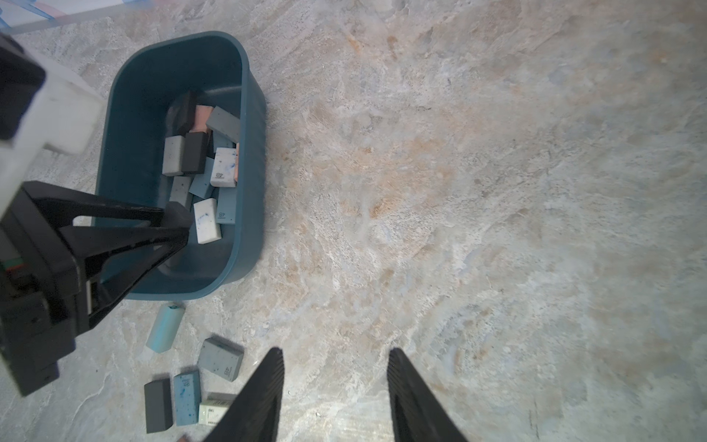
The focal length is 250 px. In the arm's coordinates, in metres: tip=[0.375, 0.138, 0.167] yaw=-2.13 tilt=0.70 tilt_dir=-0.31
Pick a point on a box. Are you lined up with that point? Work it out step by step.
Box: at (252, 153)
Going straight down, the gripper lands at: (370, 312)
Offset right in the image ≈ -0.106 m
Offset up in the image ≈ 0.140 m
Image right, in the arm's axes = (cos(yaw), sin(yaw)) = (cos(-2.13), sin(-2.13)) = (-0.531, -0.848)
Image up, in the arm's axes = (-sin(yaw), cos(yaw)) = (0.848, -0.531)
Move = offset right · image right + offset up · image up = -0.106 · (-0.531, -0.848) + 0.140 · (0.848, -0.531) = (0.175, 0.016) m
New position = tip + move = (0.375, 0.138) + (0.175, 0.016) = (0.550, 0.154) m
Distance to move = √(0.175² + 0.016²) = 0.176 m
Lined up (within 0.02 m)? 0.176 ≥ 0.02, so no
